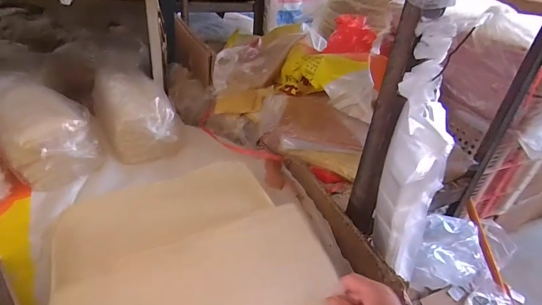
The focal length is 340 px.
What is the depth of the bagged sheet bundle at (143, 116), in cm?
81.0
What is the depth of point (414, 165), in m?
0.447
